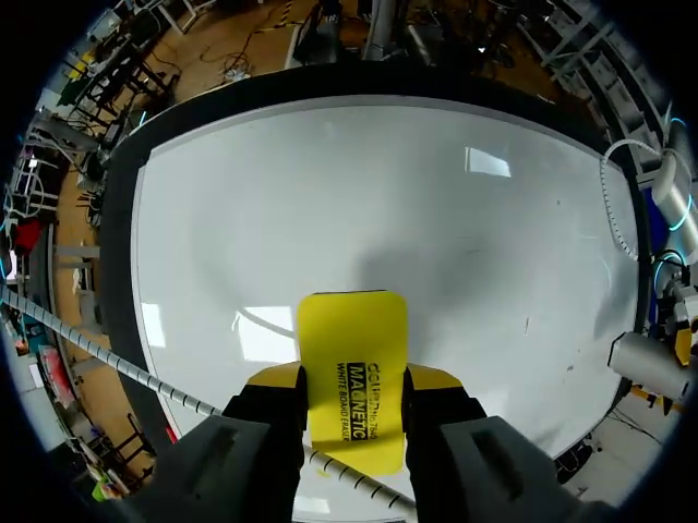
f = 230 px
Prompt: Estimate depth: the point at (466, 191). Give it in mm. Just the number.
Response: 186

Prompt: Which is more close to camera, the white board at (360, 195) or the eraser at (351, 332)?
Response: eraser

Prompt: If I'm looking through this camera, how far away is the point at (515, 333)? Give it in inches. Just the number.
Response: 7.4

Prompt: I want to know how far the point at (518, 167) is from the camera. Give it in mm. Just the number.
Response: 185

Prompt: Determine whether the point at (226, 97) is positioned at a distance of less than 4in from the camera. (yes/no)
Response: No

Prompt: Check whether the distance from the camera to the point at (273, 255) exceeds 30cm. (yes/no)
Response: No

